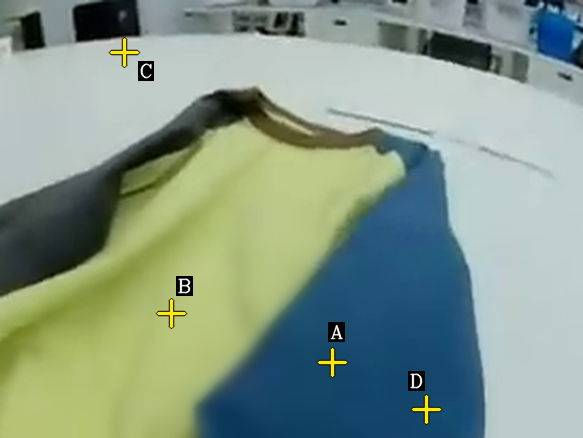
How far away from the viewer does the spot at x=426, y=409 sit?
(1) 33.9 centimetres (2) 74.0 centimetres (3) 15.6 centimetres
(3)
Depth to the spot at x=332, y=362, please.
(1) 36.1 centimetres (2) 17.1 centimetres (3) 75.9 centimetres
(2)
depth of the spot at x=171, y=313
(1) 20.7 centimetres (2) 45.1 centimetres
(1)
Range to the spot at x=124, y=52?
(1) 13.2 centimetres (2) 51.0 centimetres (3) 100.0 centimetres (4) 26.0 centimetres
(3)
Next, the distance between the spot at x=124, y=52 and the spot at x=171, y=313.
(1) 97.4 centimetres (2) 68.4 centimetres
(1)
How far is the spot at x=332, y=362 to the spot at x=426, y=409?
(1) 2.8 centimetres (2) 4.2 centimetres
(2)
